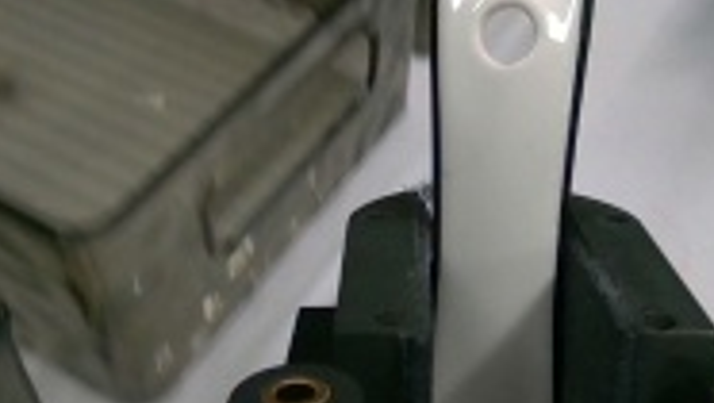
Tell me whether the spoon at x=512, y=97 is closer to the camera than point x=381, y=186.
Yes

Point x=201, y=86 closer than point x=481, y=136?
No

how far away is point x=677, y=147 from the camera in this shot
29.7 cm from the camera.

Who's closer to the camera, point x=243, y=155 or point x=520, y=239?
point x=520, y=239

